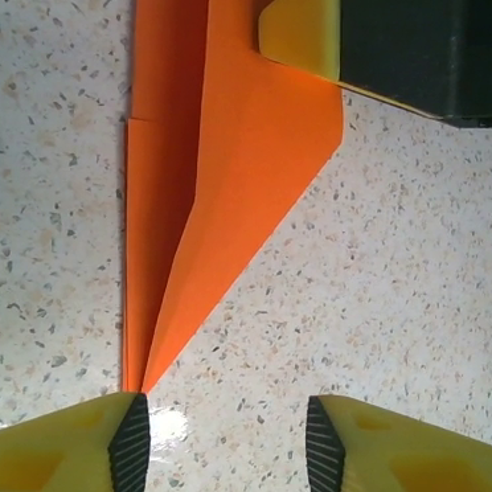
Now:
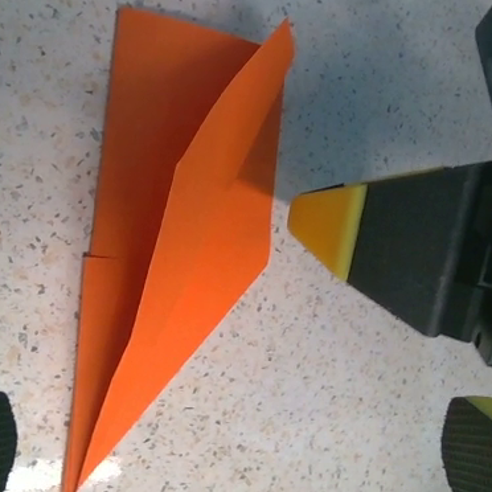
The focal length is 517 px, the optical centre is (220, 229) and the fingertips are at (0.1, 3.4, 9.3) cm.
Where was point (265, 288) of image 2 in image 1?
[340, 172]
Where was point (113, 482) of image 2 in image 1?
[179, 397]
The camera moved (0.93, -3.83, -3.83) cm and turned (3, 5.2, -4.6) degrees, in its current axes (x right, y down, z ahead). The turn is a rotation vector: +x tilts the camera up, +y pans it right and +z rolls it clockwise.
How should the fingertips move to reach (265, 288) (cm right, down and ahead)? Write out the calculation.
Same point in image 1: (340, 172)
Lens distortion: small
With the camera's turn undone = (340, 172) rotated by (-3, -5.2, 4.6) degrees = (294, 208)
Disparity in y = 208 − 288 = -80 px
Pixels from centre = 208 − 229 = -21 px
Depth = (focal length × move down − pixels from centre × move ahead) / disparity = (517 × (-3.83) − (-21) × (-3.83)) / (-80) = (-1980.11 − 80.43) / (-80) = -2060.54 / (-80) = 25.8 cm
Right of the camera = (x − centre x) × depth / focal length = (265 − 220) × 25.8 / 517 = 2.2 cm
Down from the camera = (y − centre y) × depth / focal length = (288 − 229) × 25.8 / 517 = 2.9 cm
From the fingertips = (right, down, depth) − fingertips = (2.2, 2.9, 25.8) − (0.1, 3.4, 9.3) = (2.1, -0.5, 16.5) cm
If I closed now, would that point be between the fingertips? no
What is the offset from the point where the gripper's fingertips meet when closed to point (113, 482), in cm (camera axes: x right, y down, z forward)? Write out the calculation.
Same point in image 1: (179, 397)
Lens distortion: small
With the camera's turn undone = (179, 397) rotated by (-3, -5.2, 4.6) degrees = (115, 424)
Disparity in y = 424 − 482 = -58 px
Pixels from centre = 424 − 229 = 195 px
Depth = (focal length × move down − pixels from centre × move ahead) / disparity = (517 × (-3.83) − 195 × (-3.83)) / (-58) = (-1980.11 − (-746.85)) / (-58) = -1233.26 / (-58) = 21.3 cm
Right of the camera ≈ -4.5 cm
Down from the camera ≈ 10.5 cm
From the fingertips = (right, down, depth) − fingertips = (-4.5, 10.5, 21.3) − (0.1, 3.4, 9.3) = (-4.6, 7.1, 12.0) cm
If I closed now, would that point be between the fingertips? no
